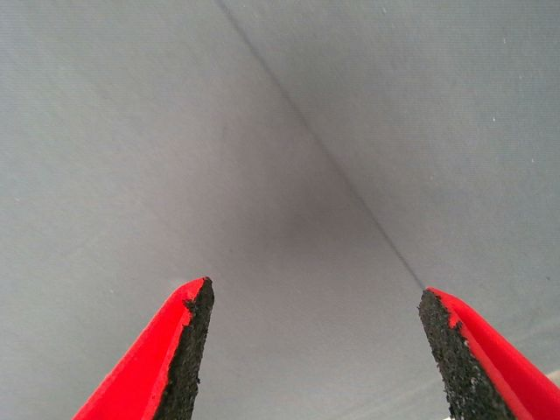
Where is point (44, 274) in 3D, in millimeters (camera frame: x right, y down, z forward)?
(-151, 38, 210)

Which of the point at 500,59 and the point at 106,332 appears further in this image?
the point at 106,332

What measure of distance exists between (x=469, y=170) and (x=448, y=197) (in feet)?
0.060

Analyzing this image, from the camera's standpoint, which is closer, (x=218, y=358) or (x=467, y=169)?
(x=467, y=169)

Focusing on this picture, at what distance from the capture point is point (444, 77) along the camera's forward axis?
168mm

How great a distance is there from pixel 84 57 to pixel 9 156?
0.232 feet

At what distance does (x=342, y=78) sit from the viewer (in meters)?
0.167

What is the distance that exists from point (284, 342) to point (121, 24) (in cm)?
20.8

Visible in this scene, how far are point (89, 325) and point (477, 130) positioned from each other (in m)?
0.265

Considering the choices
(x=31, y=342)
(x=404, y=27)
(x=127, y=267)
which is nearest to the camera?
(x=404, y=27)

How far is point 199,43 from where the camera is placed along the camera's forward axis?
16.0 cm

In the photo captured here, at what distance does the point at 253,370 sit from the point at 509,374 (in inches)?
8.17

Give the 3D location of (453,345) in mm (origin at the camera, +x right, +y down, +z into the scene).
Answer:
(39, 31, 79)

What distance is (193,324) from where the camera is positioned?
0.079 meters

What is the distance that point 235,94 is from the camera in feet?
0.555

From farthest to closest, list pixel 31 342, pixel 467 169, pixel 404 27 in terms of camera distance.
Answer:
pixel 31 342 > pixel 467 169 > pixel 404 27

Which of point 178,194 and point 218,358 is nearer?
point 178,194

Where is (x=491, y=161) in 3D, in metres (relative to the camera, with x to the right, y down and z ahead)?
(0.113, -0.029, 0.186)

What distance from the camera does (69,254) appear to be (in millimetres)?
204

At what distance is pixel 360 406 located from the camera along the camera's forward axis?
0.856ft

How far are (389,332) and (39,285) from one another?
0.231m

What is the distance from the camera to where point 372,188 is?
190mm

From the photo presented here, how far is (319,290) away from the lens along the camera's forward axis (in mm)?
217
